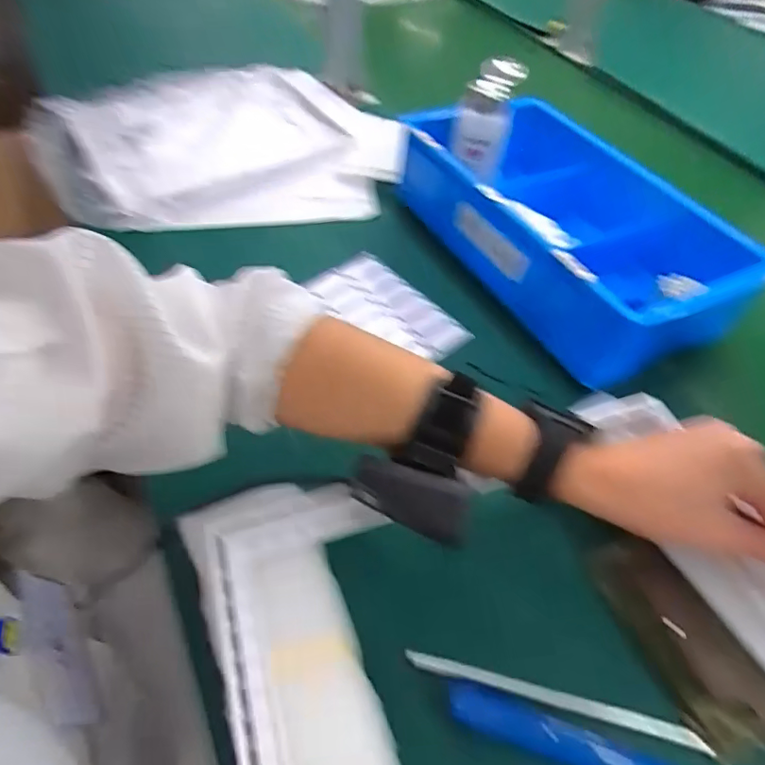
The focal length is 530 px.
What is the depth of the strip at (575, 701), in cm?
31.9
